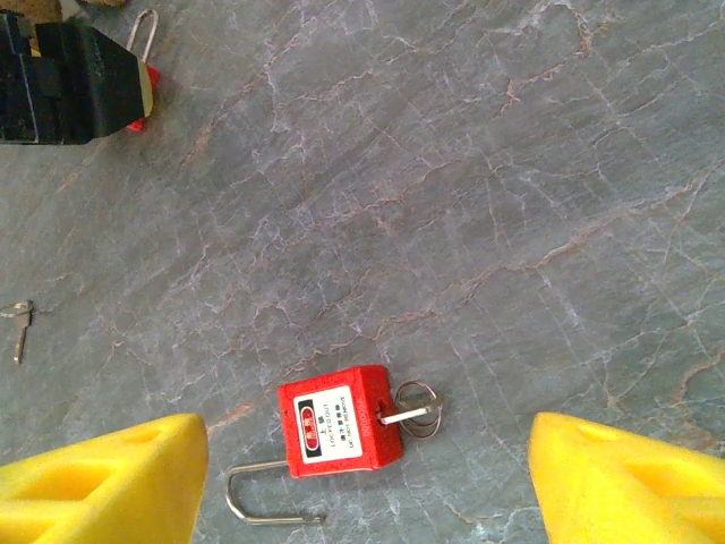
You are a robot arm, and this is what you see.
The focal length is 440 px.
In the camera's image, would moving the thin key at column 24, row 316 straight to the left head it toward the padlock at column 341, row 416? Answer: No
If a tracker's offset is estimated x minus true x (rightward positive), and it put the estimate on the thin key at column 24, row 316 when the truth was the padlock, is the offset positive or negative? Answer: Negative
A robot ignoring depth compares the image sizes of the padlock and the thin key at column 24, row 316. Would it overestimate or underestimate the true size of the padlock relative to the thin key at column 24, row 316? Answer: Overestimate
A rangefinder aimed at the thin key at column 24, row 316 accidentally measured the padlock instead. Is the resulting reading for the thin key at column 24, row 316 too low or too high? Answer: Too low
